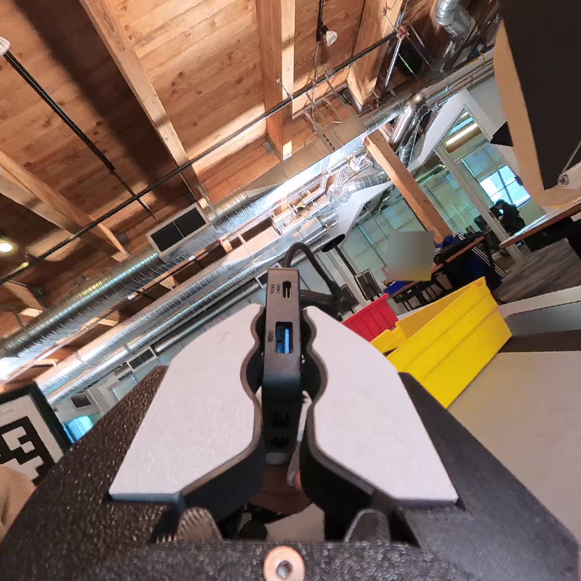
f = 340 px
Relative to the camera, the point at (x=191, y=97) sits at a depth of 349 centimetres.
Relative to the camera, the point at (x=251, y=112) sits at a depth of 421 centimetres.
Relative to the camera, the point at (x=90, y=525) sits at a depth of 5 centimetres.
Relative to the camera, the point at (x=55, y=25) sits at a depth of 237 centimetres.
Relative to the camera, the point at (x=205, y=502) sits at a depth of 6 centimetres.
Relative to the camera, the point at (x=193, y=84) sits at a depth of 340 centimetres.
